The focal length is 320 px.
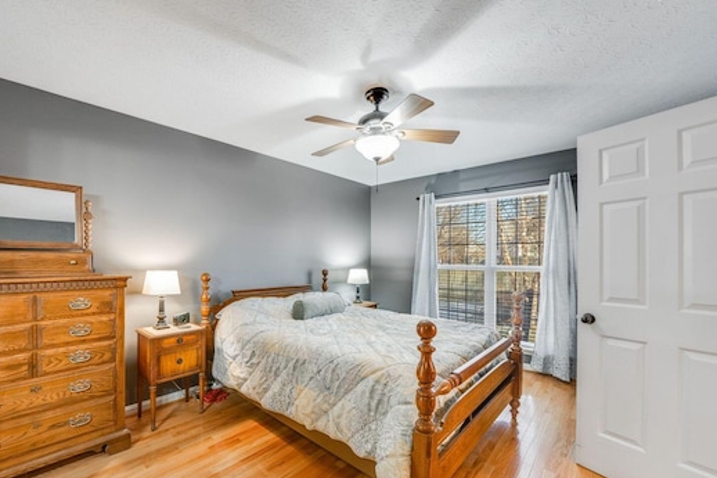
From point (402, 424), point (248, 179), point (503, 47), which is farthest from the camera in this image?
point (248, 179)

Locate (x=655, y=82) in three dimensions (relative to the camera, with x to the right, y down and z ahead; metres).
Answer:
(1.98, -1.04, 2.44)

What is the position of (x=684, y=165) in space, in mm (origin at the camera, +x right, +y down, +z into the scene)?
(1660, -368, 1860)

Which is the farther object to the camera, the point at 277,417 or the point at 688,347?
the point at 277,417

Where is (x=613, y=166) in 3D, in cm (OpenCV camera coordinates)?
(148, -41, 208)

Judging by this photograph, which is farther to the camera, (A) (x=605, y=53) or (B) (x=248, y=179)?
(B) (x=248, y=179)

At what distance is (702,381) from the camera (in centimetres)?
176

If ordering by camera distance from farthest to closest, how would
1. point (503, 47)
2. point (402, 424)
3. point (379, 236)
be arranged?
point (379, 236) → point (503, 47) → point (402, 424)

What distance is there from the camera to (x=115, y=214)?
99.2 inches

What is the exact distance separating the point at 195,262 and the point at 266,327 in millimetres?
1064

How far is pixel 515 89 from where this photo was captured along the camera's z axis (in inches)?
95.9

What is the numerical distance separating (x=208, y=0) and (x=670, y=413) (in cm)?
313

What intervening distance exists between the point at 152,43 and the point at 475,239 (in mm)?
4015

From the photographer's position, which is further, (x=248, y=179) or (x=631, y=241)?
(x=248, y=179)

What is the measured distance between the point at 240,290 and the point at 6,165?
2.04m

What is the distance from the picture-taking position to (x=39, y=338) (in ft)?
5.61

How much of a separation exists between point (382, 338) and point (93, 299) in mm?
1996

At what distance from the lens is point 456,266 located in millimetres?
4642

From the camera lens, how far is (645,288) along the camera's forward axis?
1.94 metres

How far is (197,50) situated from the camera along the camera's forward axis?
1844mm

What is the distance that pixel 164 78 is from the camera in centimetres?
211

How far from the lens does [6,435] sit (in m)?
1.57

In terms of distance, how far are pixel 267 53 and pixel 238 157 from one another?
1755 mm
